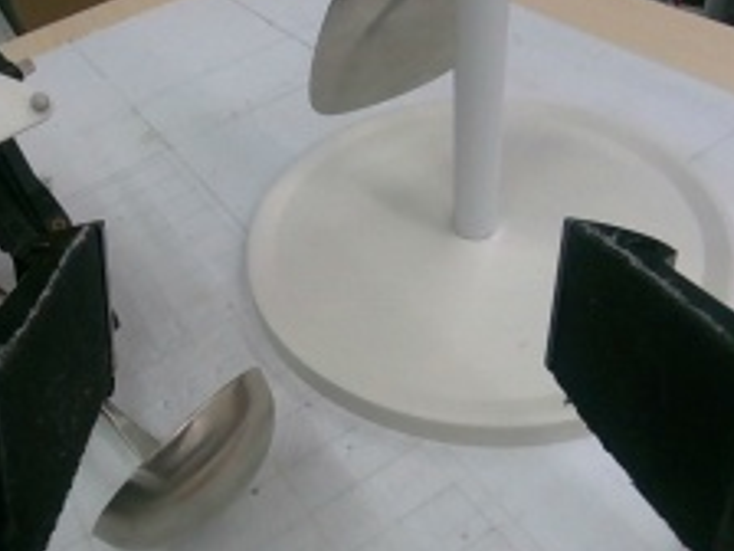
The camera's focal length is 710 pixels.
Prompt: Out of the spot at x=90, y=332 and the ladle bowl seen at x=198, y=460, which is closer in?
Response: The spot at x=90, y=332

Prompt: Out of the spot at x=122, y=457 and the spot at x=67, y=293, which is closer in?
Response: The spot at x=67, y=293

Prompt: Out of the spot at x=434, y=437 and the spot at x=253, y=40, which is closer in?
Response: The spot at x=434, y=437

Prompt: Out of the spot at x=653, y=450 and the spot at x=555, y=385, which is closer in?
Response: The spot at x=653, y=450

